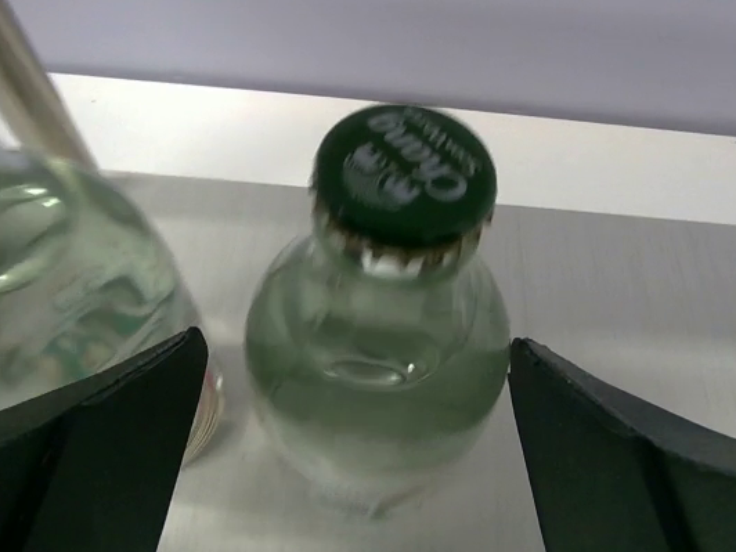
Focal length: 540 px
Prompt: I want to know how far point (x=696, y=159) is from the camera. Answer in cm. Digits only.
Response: 39.6

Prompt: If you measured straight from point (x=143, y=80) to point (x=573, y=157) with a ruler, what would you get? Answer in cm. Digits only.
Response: 32.4

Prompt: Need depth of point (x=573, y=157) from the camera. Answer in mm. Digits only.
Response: 389

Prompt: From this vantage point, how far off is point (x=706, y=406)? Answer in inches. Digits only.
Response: 9.2

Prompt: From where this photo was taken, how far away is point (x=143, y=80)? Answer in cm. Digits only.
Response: 41.0

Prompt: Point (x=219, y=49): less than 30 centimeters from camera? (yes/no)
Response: No.

